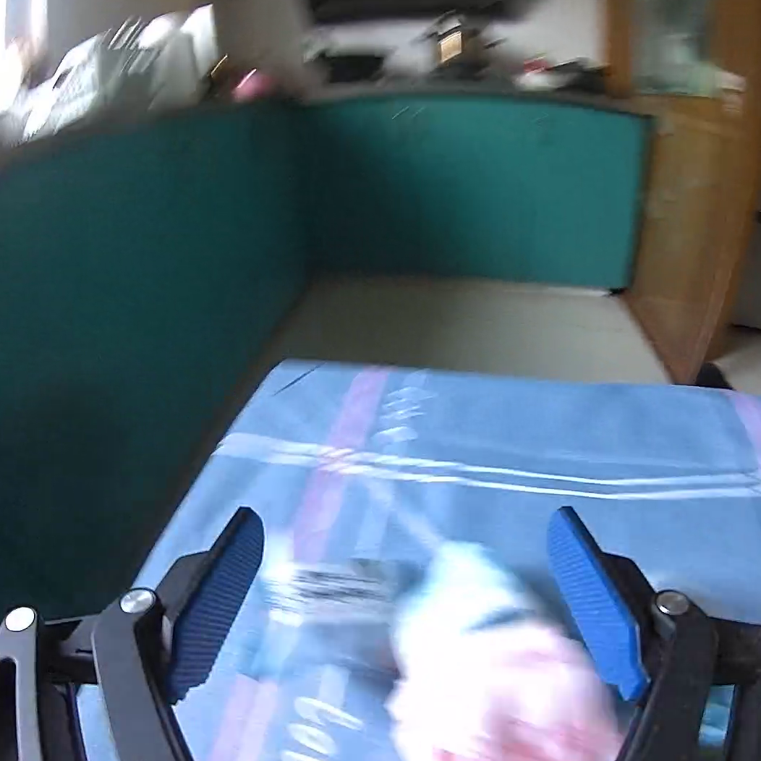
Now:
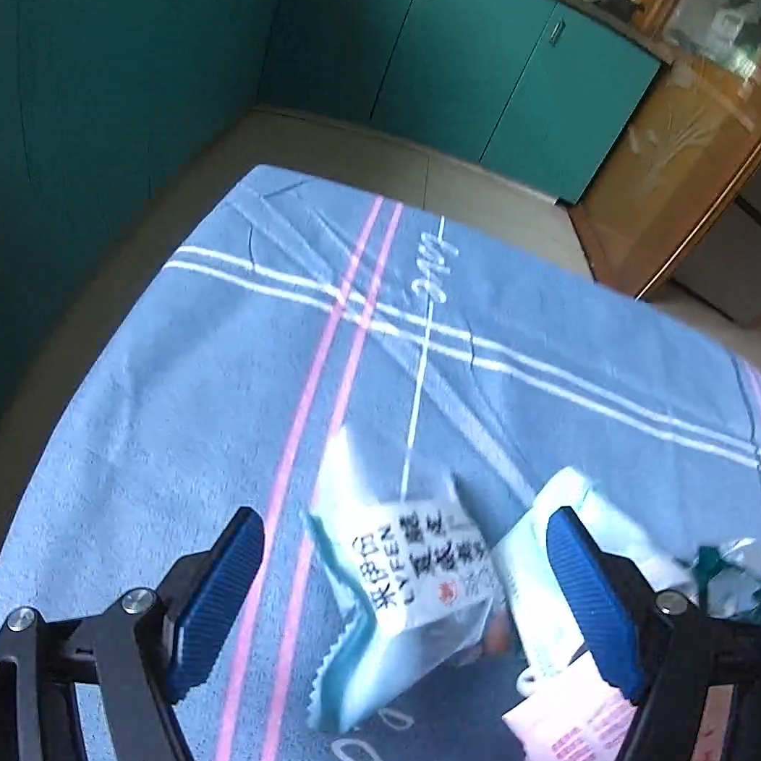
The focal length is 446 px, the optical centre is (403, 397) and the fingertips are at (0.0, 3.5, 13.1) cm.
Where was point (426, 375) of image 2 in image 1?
[388, 498]
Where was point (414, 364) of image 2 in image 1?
[377, 491]
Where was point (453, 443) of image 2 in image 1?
[396, 542]
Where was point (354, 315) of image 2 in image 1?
[336, 465]
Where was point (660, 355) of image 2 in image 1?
[628, 423]
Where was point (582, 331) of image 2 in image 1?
[538, 428]
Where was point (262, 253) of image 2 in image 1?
[279, 430]
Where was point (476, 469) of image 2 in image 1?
[418, 556]
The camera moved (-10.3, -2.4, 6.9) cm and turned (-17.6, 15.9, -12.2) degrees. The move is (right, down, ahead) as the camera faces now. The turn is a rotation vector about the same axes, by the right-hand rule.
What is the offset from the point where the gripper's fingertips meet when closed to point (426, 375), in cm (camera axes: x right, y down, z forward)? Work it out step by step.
In image 1: (388, 498)
Lens distortion: small
Without the rotation = (388, 498) rotated by (17.6, -15.9, 12.2) degrees = (254, 342)
Disparity in x = 254 - 426 = -172 px
Pixels from centre = 254 - 403 = -149 px
Depth = (focal length * move right - pixels from centre * move ahead) / disparity = (446 * (-10.3) - (-149) * 6.9) / (-172) = (-4593.8 - (-1028.1)) / (-172) = -3565.7 / (-172) = 20.7 cm
Right of the camera = (x - centre x) * depth / focal length = (426 - 403) * 20.7 / 446 = 1.1 cm
Down from the camera = (y - centre y) * depth / focal length = (375 - 397) * 20.7 / 446 = -1.0 cm
From the fingertips = (right, down, depth) - fingertips = (1.1, -1.0, 20.7) - (0.0, 3.5, 13.1) = (1.1, -4.5, 7.6) cm
Between the fingers? no
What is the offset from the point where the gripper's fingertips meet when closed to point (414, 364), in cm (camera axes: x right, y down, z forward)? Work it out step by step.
In image 1: (377, 491)
Lens distortion: small
Without the rotation = (377, 491) rotated by (17.6, -15.9, 12.2) degrees = (243, 332)
Disparity in x = 243 - 414 = -171 px
Pixels from centre = 243 - 403 = -160 px
Depth = (focal length * move right - pixels from centre * move ahead) / disparity = (446 * (-10.3) - (-160) * 6.9) / (-171) = (-4593.8 - (-1104)) / (-171) = -3489.8 / (-171) = 20.4 cm
Right of the camera = (x - centre x) * depth / focal length = (414 - 403) * 20.4 / 446 = 0.5 cm
Down from the camera = (y - centre y) * depth / focal length = (364 - 397) * 20.4 / 446 = -1.5 cm
From the fingertips = (right, down, depth) - fingertips = (0.5, -1.5, 20.4) - (0.0, 3.5, 13.1) = (0.5, -5.0, 7.3) cm
Between the fingers? no
